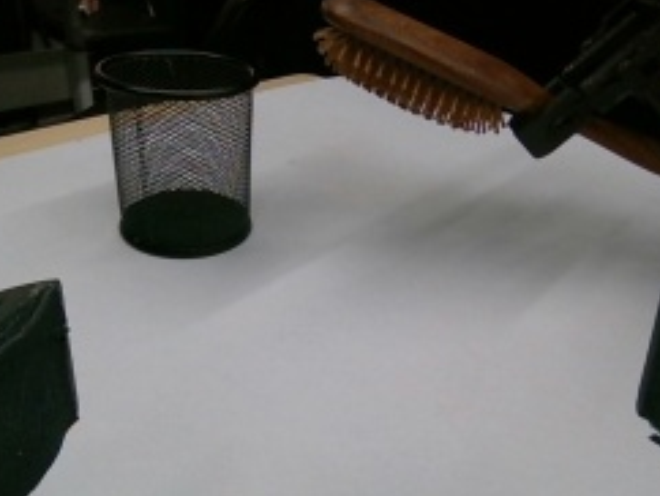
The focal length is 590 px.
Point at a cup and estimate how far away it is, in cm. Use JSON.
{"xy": [181, 99], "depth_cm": 29.6}
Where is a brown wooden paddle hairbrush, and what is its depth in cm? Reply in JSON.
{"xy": [410, 64], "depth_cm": 32.7}
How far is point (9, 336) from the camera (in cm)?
7.8
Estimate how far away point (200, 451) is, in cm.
23.8
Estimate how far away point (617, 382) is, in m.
0.293
